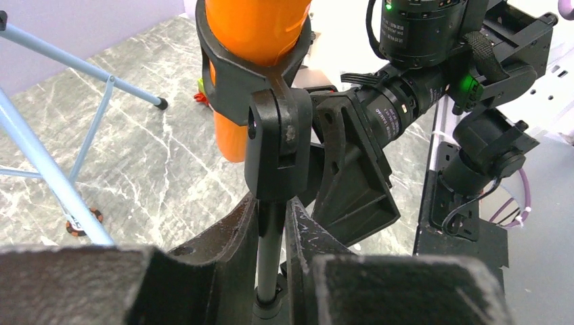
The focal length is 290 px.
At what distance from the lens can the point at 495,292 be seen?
0.113ft

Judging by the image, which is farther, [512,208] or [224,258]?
[512,208]

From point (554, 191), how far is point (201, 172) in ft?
1.952

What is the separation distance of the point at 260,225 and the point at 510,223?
1.566 ft

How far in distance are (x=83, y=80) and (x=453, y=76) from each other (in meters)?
0.620

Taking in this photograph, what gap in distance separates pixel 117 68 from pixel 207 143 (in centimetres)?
28.9

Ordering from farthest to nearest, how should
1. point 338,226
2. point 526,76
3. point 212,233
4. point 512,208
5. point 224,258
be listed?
point 512,208 → point 526,76 → point 338,226 → point 212,233 → point 224,258

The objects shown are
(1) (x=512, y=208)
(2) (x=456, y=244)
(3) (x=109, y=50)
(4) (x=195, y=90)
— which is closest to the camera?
(2) (x=456, y=244)

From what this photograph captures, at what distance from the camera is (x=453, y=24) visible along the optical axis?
0.655 feet

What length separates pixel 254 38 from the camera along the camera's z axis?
0.336 feet

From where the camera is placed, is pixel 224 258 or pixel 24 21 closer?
pixel 224 258

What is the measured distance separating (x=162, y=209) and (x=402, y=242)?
1.095 feet

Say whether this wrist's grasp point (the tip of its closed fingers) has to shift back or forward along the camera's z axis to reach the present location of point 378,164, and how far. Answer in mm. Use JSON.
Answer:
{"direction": "forward", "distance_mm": 66}

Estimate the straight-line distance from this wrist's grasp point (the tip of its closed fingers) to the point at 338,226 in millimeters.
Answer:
78

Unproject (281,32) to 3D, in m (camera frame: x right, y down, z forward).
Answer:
(-0.002, -0.047, 0.103)

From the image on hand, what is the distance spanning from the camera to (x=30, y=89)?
521mm

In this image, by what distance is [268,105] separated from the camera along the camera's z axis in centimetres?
9.9

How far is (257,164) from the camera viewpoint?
0.106 m

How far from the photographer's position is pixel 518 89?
0.244 metres

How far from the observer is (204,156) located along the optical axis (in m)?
0.466

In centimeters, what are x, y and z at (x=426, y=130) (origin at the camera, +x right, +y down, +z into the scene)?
(27.8, -6.8, 57.9)

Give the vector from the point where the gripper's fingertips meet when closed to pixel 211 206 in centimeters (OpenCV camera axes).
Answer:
(-9.8, 4.2, 25.8)

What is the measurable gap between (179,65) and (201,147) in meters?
0.255

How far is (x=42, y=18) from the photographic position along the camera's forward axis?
1.676ft

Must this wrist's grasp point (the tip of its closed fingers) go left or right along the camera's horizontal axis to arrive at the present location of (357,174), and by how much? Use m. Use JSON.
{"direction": "right", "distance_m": 0.056}

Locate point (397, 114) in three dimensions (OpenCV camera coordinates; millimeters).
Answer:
(88, -40, 230)

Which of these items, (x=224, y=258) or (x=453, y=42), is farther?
(x=453, y=42)
